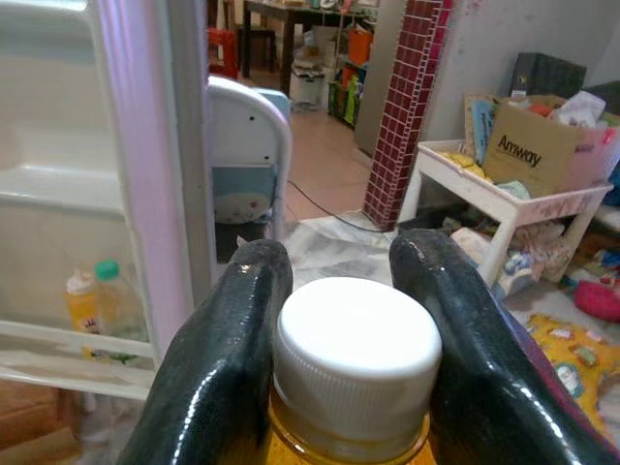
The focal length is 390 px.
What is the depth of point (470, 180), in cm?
127.4
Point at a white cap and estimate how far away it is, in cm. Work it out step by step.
Pixel: (356, 340)
Edges: (274, 335), (434, 381)
Span in the image = sqrt((434 - 274)^2 + (381 - 335)^2) = 166 px
Actual span: about 2.7 cm
Distance = focal length * actual span / span in the image = 390 * 2.7 / 166 = 6.3 cm
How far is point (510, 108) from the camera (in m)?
1.28
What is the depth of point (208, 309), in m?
0.07
